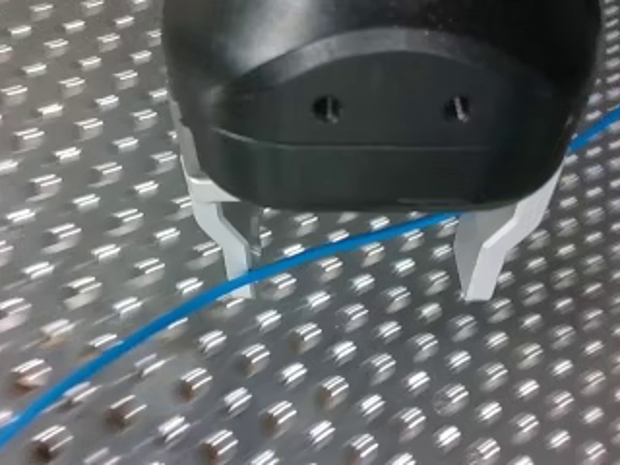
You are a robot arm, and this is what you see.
Depth estimate for the surface at (465,130), please.
A) 178 mm B) 81 mm C) 37 mm
B)

For the log: distance between the surface at (436,309) and the surface at (365,163)?
A) 90 mm B) 144 mm
B)

Compute the depth of the surface at (365,163) in camera coordinates.
A) 133 mm B) 86 mm
B)

